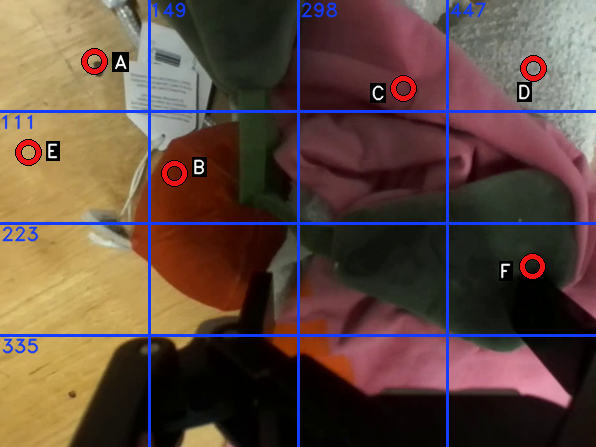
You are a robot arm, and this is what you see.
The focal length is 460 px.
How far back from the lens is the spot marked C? around 14.1cm
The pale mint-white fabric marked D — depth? around 14.7cm
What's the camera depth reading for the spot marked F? around 14.1cm
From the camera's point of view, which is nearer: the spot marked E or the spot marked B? the spot marked B
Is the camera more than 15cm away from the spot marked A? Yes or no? yes
